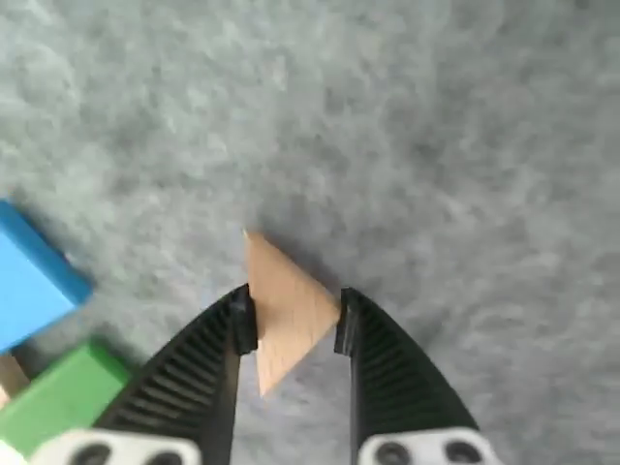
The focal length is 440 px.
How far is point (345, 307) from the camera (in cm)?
11.0
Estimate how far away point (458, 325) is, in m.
0.124
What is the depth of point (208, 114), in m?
0.106
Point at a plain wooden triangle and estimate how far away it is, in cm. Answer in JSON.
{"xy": [286, 292], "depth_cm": 11.0}
